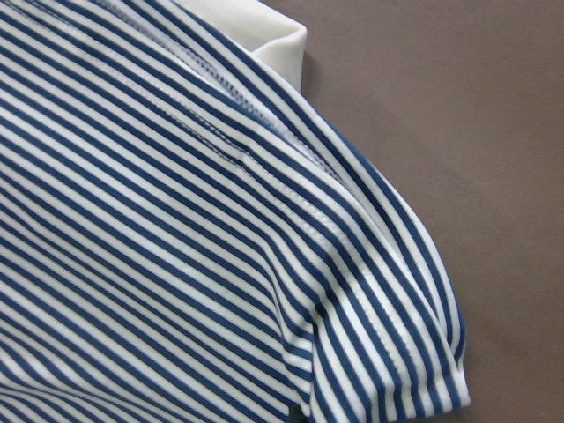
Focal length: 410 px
Operator: What distance is the surface at [323, 152] from the camera at?
A. 16 cm B. 7 cm C. 75 cm D. 35 cm
Robot: A.
Operator: How far is the surface at [175, 61] from where the picture was taken?
A. 10 cm B. 16 cm
Robot: B.
Operator: what is distance of the surface at [266, 55] to the camera
A. 16 cm B. 9 cm C. 30 cm D. 54 cm
Robot: A.
Operator: I want to know how far the surface at [2, 404] is from the camera.
A. 24 cm B. 12 cm C. 17 cm
Robot: C.
